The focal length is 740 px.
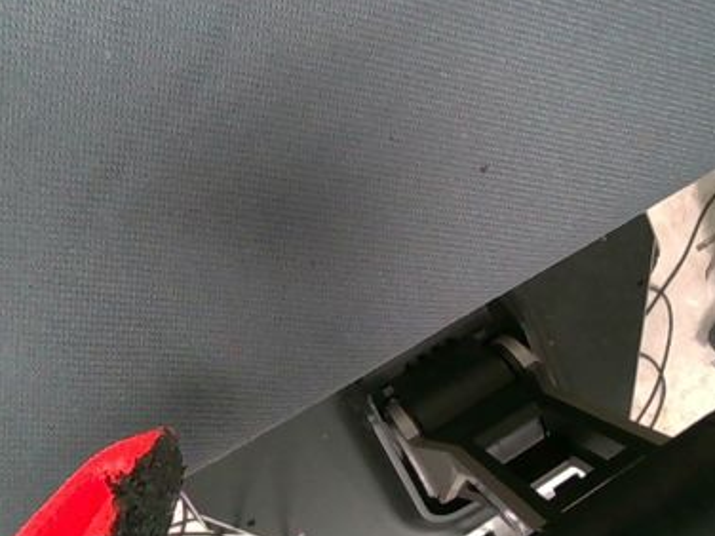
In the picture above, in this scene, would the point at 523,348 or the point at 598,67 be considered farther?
the point at 523,348

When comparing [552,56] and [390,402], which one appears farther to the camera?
[390,402]

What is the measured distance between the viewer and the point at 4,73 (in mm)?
114

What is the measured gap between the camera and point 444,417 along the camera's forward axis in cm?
76.8

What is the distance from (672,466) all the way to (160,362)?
39.3 centimetres

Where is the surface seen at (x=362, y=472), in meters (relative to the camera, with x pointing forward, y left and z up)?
(0.827, -0.006, -0.230)

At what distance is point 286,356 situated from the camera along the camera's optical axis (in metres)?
0.139

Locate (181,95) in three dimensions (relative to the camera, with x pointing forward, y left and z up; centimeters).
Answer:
(12.1, 2.8, 2.8)

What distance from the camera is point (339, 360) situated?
0.142 m

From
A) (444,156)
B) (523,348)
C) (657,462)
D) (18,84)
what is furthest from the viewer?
(523,348)

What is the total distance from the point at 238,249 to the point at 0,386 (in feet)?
0.147

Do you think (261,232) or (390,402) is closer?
(261,232)

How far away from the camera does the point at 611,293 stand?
83.4 centimetres

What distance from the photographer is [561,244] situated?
0.496 ft

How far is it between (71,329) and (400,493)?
766mm

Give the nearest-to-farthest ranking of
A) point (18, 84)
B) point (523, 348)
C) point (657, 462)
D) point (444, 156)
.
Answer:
point (18, 84)
point (444, 156)
point (657, 462)
point (523, 348)

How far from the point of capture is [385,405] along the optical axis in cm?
80.5

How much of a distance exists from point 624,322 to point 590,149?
752 millimetres

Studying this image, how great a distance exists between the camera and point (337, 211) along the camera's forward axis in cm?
13.5

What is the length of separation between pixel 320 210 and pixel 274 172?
1.1 cm

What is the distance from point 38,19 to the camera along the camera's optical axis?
0.113 m

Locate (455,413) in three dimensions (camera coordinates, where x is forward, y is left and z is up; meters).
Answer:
(0.767, -0.103, -0.153)

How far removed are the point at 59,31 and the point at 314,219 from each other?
49 millimetres
